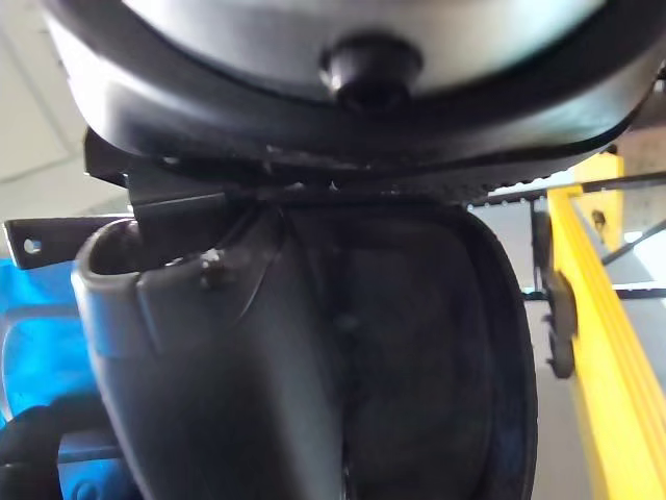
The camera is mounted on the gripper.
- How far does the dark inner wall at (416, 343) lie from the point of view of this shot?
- About 114 millimetres.
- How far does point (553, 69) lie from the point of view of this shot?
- About 54 millimetres.
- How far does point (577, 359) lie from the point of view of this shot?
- About 634 millimetres.
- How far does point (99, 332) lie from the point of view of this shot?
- About 60 millimetres.
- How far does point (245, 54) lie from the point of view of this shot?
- About 52 millimetres.
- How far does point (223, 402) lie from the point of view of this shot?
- About 64 millimetres.
